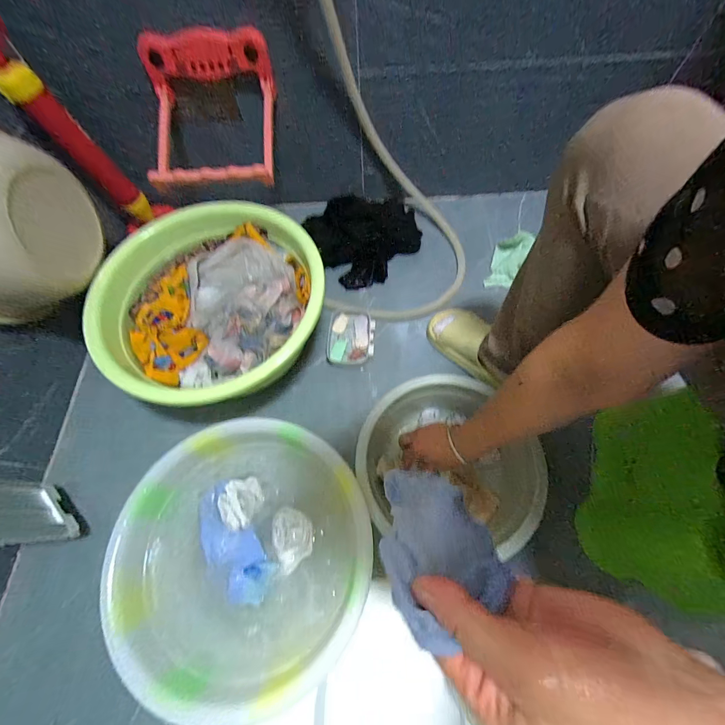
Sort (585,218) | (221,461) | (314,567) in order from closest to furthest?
(585,218)
(314,567)
(221,461)

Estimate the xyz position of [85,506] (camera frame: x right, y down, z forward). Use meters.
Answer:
(-0.497, 0.258, 0.600)

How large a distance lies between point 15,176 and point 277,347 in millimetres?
478

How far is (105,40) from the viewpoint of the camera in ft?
1.81

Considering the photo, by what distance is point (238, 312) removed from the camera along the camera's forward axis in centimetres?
61.6

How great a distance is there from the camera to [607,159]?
289mm

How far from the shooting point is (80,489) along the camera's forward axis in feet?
1.97

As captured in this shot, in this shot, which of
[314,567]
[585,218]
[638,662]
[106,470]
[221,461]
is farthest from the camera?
[106,470]

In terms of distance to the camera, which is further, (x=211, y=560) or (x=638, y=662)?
(x=211, y=560)

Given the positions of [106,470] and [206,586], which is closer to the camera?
[206,586]

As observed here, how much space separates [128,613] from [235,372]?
1.150 ft

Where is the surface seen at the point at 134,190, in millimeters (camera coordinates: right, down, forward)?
(-530, -400, 776)

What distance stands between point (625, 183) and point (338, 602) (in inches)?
22.63

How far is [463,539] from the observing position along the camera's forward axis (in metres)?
0.20

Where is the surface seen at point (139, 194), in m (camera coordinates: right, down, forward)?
(-0.524, -0.394, 0.783)

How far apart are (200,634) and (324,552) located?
190 millimetres

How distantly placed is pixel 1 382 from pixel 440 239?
0.90m

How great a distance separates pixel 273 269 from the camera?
64.2 cm

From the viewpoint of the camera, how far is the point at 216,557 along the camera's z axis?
495 millimetres

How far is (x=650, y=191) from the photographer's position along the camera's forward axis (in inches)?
11.42

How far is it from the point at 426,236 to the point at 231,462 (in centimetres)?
64.5

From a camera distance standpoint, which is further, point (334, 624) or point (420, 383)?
point (420, 383)

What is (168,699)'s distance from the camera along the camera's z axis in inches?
15.78
